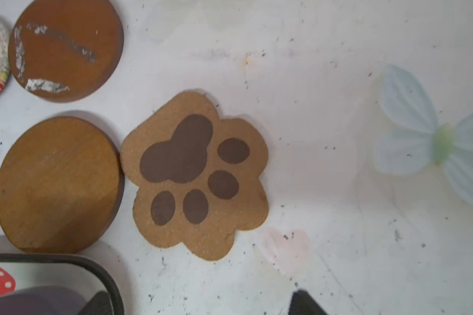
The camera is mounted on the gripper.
Question: Would you mind estimating how wide the paw-shaped coaster @ column 193, row 157 is? A rough figure will do.
Answer: 12 cm, roughly.

Question: What's the distance from my viewpoint to the paw-shaped coaster @ column 193, row 157? A rough figure will do.
Answer: About 21 cm from the camera.

Question: How far from the camera would you say the scuffed brown disc @ column 65, row 48 is? A rough figure will do.
Answer: It's 24 cm away.

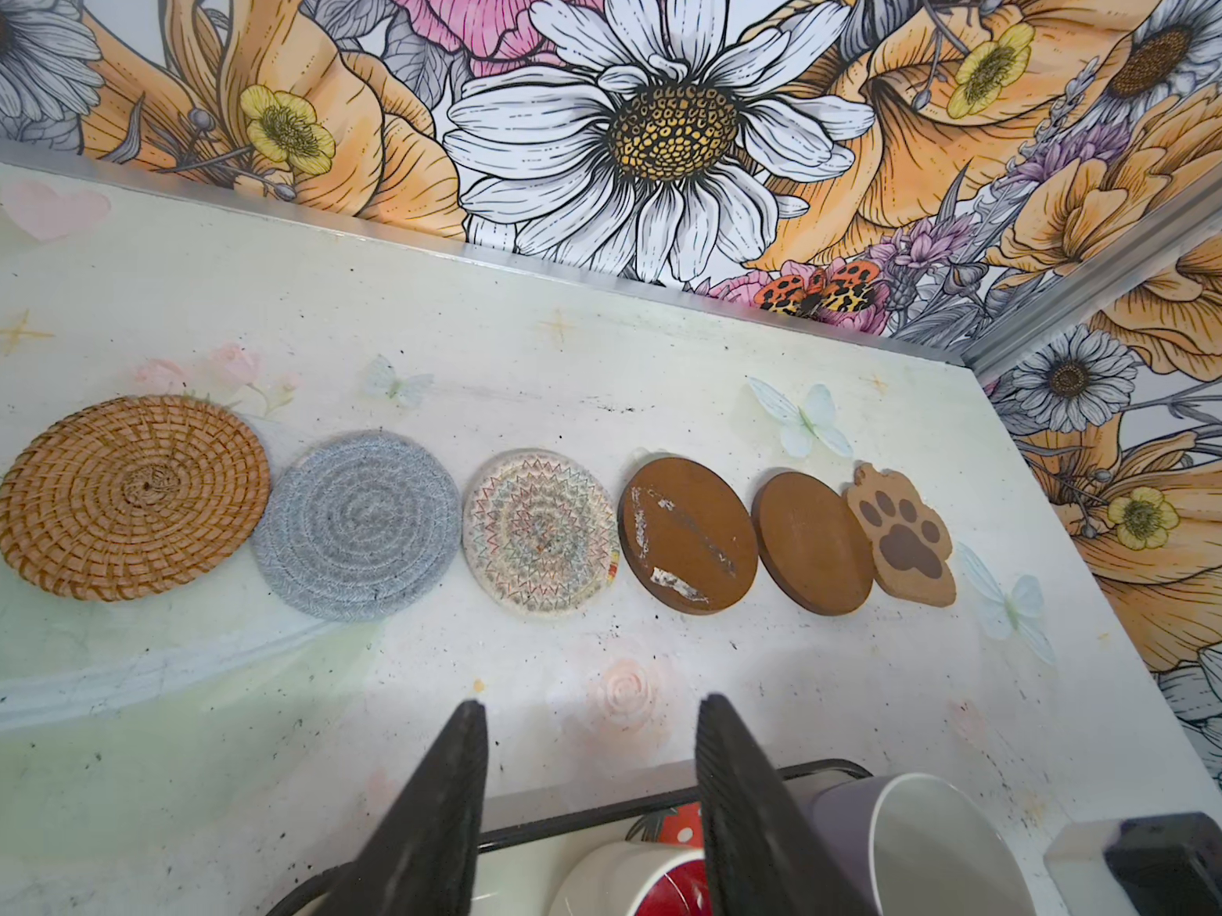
Question: Would you mind estimating how wide the stitched coaster @ column 356, row 537 is? A rough figure will do.
Answer: 10 cm, roughly.

Question: What's the distance from my viewpoint to the stitched coaster @ column 356, row 537? A rough figure will do.
Answer: About 30 cm from the camera.

Question: How far from the camera would you say the paw-shaped coaster @ column 903, row 527 is? A rough figure will do.
Answer: It's 47 cm away.

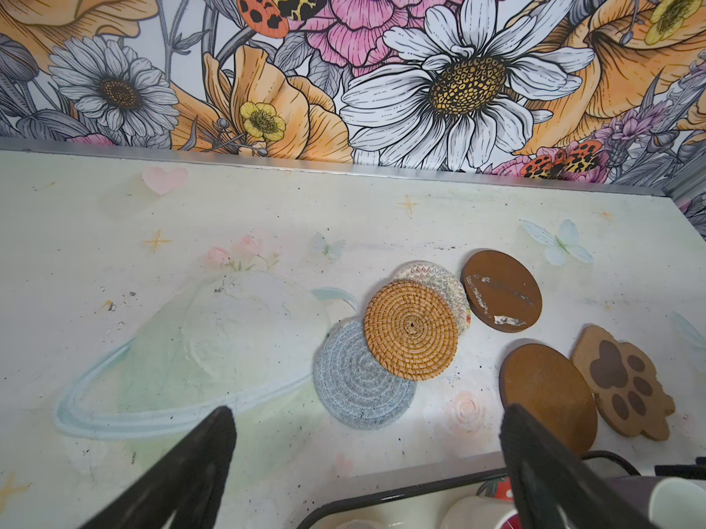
Question: Would you mind estimating how wide the rattan coaster @ column 408, row 322 is? A rough figure will do.
Answer: 11 cm, roughly.

Question: What's the distance from my viewpoint to the brown disc @ column 502, row 291? A rough figure will do.
Answer: About 39 cm from the camera.

Question: How far from the camera would you say the blue-grey coaster @ column 364, row 395 is? A rough figure will do.
Answer: It's 30 cm away.

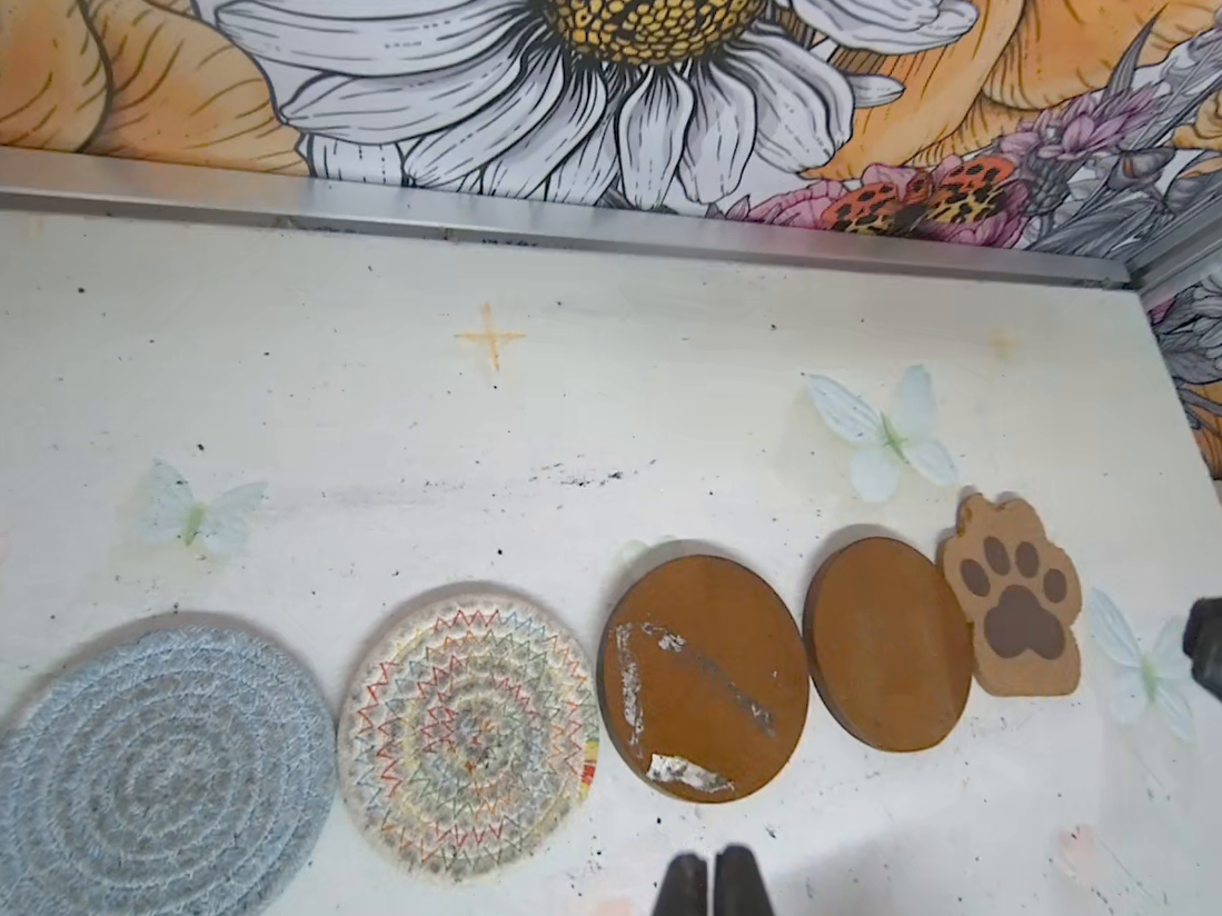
Question: What's the distance from my viewpoint to the stitched coaster @ column 470, row 733? A rough figure will do.
Answer: About 31 cm from the camera.

Question: How far from the camera would you say the paw-shaped coaster @ column 1012, row 575 is? A rough figure will do.
Answer: It's 48 cm away.

